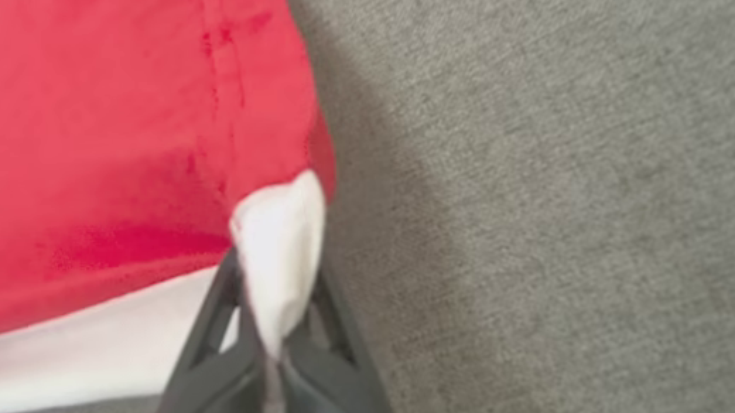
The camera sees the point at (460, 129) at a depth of 13.4 centimeters.
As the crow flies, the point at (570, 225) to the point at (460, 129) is 2.8 centimeters.
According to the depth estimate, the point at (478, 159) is 13.1 centimeters from the camera.
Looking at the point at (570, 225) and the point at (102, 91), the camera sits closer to the point at (570, 225).
